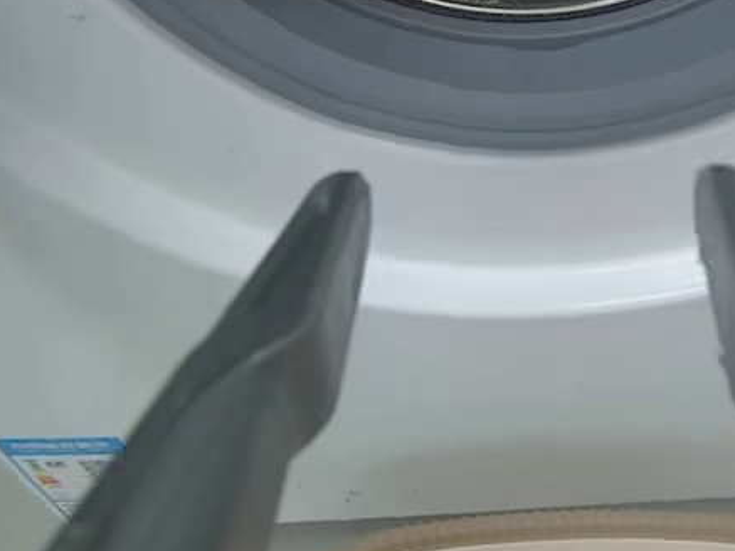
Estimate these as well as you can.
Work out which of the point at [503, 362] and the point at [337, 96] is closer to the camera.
the point at [337, 96]

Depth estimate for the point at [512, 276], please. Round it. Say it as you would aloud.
thirty-eight centimetres

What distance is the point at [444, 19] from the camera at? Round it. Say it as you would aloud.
thirty-six centimetres

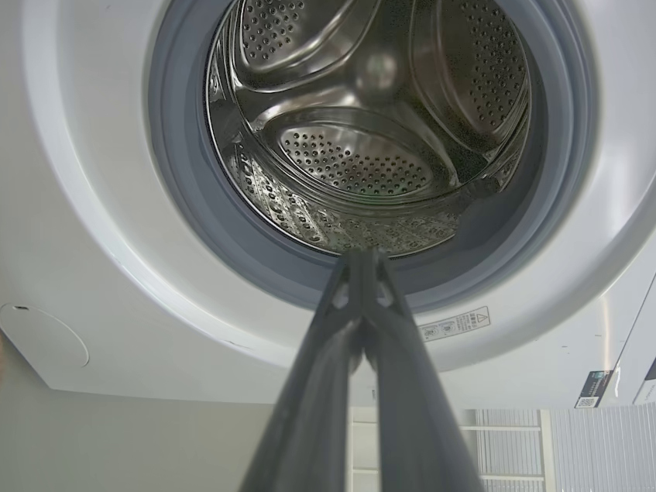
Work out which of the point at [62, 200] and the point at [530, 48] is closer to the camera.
the point at [530, 48]

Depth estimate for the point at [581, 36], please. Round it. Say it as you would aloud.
twenty-three centimetres

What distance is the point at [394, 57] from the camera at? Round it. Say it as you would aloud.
sixty centimetres

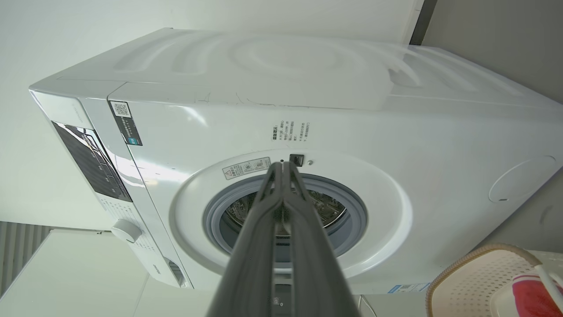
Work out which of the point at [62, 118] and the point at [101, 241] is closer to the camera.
the point at [62, 118]

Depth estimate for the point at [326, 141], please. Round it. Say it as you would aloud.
thirty centimetres

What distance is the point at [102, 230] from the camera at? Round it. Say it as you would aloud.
one hundred forty-one centimetres

